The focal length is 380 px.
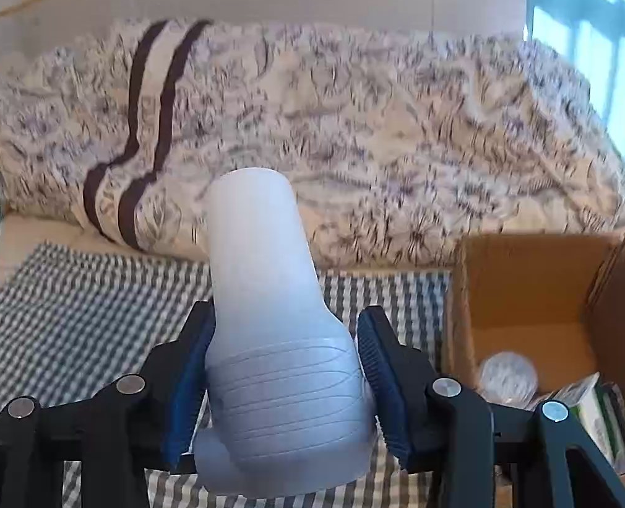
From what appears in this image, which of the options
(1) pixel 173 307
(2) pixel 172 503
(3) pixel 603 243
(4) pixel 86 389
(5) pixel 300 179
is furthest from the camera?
(5) pixel 300 179

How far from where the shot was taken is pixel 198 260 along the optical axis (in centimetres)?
59.4

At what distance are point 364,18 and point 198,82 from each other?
634mm

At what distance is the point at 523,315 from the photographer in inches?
17.12

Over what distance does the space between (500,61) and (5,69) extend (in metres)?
1.76

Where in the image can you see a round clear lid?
[506, 375]

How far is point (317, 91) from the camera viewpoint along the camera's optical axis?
0.74 metres

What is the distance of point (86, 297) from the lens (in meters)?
0.56

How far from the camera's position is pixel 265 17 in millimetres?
1080

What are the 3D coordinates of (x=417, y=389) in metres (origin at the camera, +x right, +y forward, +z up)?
(0.024, 0.081, -0.031)

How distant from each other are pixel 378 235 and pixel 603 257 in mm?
318

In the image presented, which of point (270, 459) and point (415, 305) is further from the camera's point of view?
point (415, 305)

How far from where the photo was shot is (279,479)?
77 millimetres

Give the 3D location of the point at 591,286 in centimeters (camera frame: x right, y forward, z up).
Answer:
(35.6, 39.2, -5.1)

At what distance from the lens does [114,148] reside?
30.35 inches

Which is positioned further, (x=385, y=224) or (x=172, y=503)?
(x=385, y=224)

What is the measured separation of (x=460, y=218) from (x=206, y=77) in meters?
0.61

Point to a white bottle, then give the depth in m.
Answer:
[277,325], 0.091 m

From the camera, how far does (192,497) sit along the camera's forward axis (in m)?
0.32
